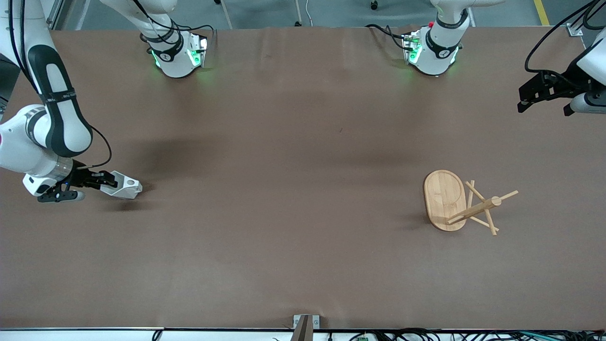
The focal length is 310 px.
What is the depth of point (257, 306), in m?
0.982
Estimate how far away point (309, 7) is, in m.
2.500
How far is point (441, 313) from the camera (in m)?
0.964
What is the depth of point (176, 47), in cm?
118.6
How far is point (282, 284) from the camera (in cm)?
100.7
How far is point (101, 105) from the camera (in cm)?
126.5
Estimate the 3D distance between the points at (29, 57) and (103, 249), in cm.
66.2
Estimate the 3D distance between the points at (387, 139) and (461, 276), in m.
0.533
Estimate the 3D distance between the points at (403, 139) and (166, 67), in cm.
98.7
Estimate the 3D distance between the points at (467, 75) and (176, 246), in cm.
131.2
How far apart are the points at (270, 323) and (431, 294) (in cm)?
51.7
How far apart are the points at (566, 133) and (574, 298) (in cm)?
60.0
